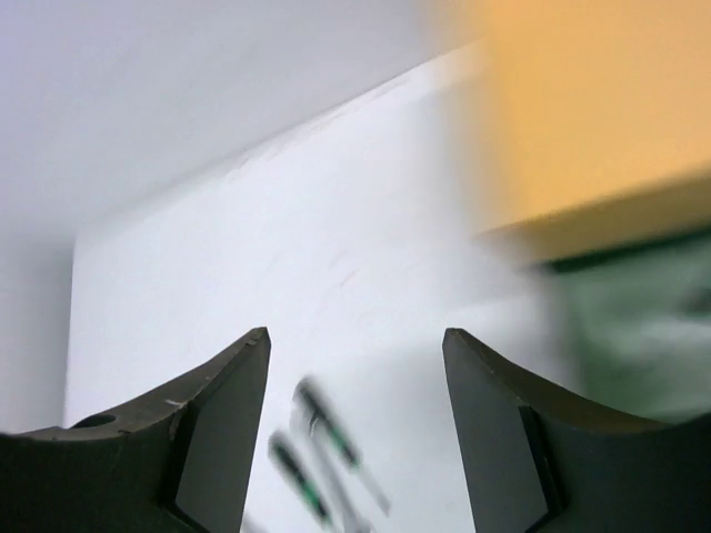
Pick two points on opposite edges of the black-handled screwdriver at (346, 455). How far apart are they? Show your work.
Physical size ≈ 14.6 cm
Edge pixels: (300, 382), (380, 508)
Size in pixels = √((380 - 300)² + (508 - 382)²) = 149 px
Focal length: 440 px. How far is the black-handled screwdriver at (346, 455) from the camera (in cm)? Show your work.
Depth = focal length × physical size / size in pixels = 440 × 14.6 / 149 = 43.1 cm
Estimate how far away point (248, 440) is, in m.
0.122
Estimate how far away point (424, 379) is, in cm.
40.0
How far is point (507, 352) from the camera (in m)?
0.368
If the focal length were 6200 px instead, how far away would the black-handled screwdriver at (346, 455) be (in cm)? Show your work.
Depth = focal length × physical size / size in pixels = 6200 × 14.6 / 149 = 607.5 cm
